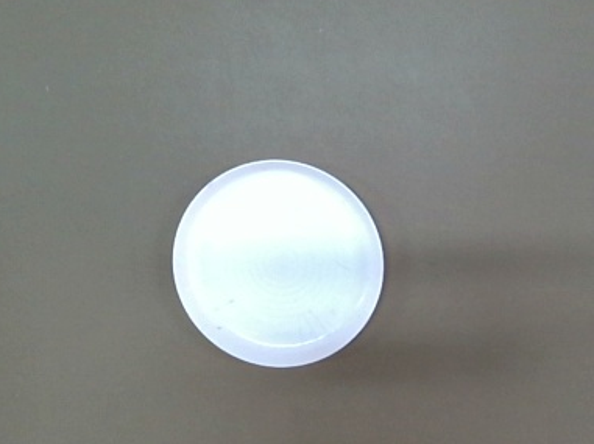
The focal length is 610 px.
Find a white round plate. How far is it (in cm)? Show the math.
Location: (278, 251)
Opposite edges: (173, 264), (382, 264)
Apparent size = 382 - 173 = 209 px
Actual size ~ 18.6 cm
Distance = focal length * actual size / apparent size = 610 * 18.6 / 209 = 54.3 cm
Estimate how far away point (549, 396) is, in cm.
57.0
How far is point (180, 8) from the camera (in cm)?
50.2
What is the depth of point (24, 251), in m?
0.545
